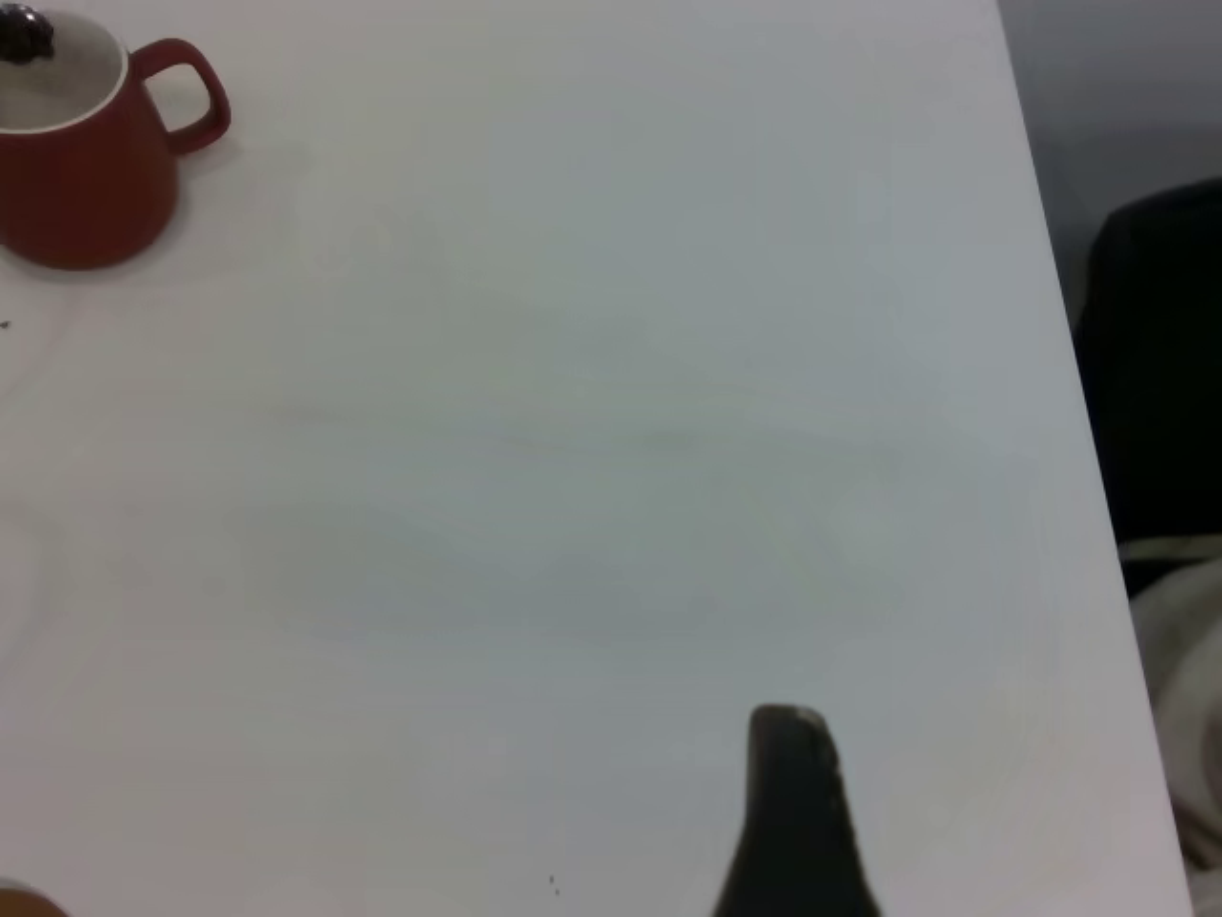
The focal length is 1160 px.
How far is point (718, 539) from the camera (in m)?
0.519
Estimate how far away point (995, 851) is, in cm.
46.1
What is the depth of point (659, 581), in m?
0.507
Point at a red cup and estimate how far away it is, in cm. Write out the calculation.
Position in the image: (86, 144)
Endpoints: (115, 39), (115, 262)
Size in the image = 262 - 39 = 223 px
Actual size ~ 10.2 cm
Depth = focal length * actual size / size in the image = 1160 * 10.2 / 223 = 53.1 cm
